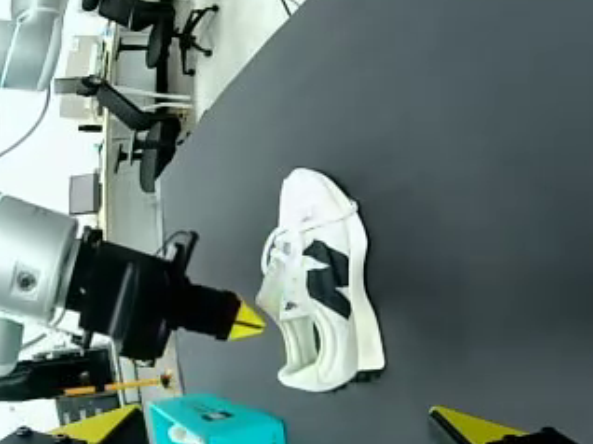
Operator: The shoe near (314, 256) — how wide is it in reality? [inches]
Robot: 4.8 in
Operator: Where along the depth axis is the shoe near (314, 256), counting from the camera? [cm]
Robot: 45.8 cm
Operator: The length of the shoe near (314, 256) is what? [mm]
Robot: 277 mm
